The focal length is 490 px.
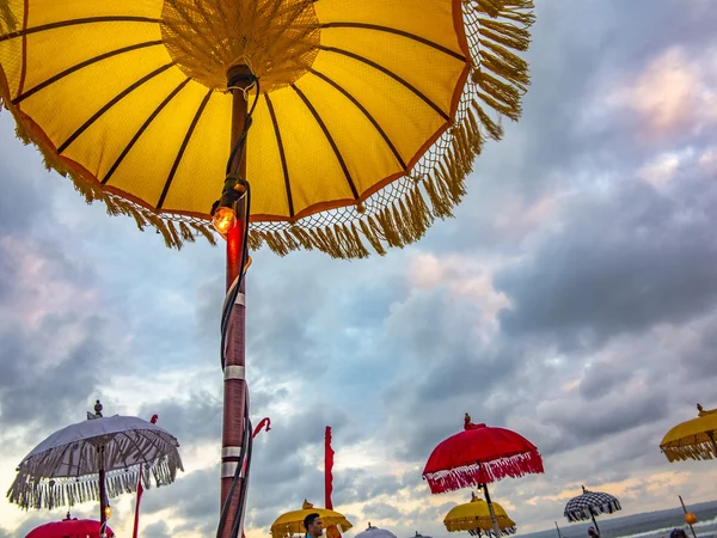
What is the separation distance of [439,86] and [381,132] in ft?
1.24

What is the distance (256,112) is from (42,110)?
3.25 ft

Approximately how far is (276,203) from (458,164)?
3.45 feet

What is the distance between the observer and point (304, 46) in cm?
213

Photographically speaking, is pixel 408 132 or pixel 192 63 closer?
pixel 192 63

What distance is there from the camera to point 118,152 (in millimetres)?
2516

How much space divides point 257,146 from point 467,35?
126cm

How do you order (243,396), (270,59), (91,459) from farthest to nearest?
(91,459)
(270,59)
(243,396)

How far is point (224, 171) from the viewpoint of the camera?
2.76m

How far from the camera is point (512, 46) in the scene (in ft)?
7.23

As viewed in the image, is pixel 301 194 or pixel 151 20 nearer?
pixel 151 20

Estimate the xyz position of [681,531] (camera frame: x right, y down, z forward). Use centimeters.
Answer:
(537, 436, 817)

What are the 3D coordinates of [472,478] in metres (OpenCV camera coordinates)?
(1.51, 2.77, 6.50)

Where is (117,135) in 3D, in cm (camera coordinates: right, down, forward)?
(-122, -67, 249)

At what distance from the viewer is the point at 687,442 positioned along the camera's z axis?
10016 millimetres

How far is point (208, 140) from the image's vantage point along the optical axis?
270 centimetres

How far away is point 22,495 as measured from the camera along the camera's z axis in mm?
4984

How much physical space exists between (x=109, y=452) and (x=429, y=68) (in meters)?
5.82

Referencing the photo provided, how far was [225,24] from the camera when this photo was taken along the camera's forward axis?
193cm

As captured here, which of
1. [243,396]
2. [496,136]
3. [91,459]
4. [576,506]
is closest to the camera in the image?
[243,396]

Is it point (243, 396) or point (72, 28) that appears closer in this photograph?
point (243, 396)

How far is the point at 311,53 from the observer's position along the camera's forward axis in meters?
2.26

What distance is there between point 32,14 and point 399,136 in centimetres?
171
